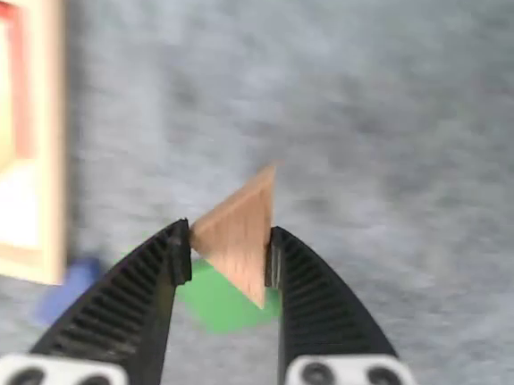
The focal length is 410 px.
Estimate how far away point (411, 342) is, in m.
0.194
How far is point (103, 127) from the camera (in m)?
0.141
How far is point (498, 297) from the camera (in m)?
0.178
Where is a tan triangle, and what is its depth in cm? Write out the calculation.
Location: (219, 236)
Endpoints: (191, 229), (269, 236)
Span in the image = √((269 − 191)² + (236 − 229)²) = 78 px
Physical span ≈ 2.3 cm
Distance = focal length × physical span / span in the image = 410 × 2.3 / 78 = 12.1 cm
